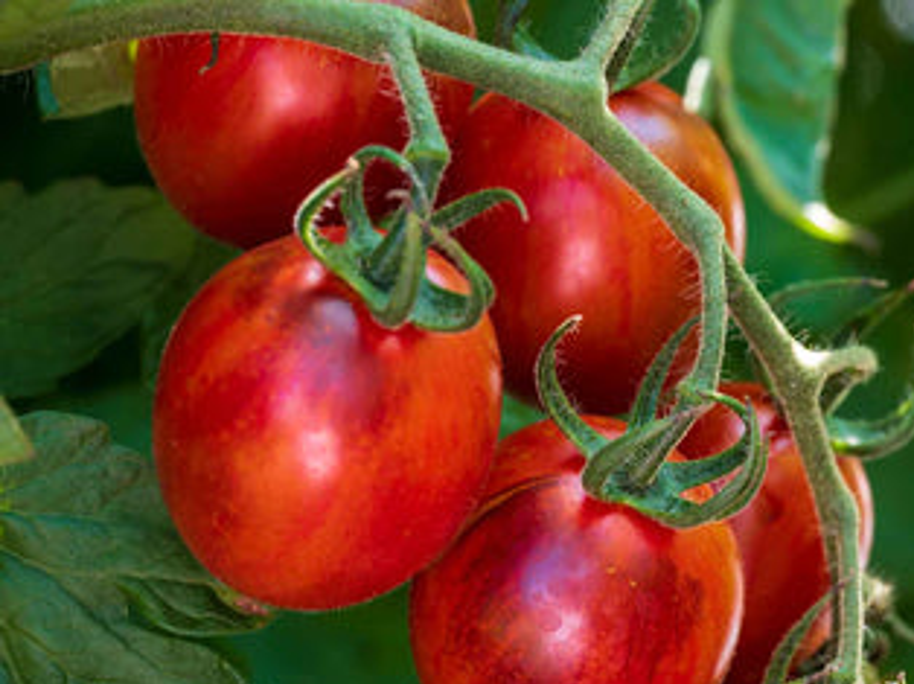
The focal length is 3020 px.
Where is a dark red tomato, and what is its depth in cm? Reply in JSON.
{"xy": [318, 432], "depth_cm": 28.8}
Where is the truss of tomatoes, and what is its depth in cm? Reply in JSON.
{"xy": [583, 603], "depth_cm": 30.5}
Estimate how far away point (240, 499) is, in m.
0.29
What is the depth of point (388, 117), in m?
0.32
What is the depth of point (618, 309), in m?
0.33
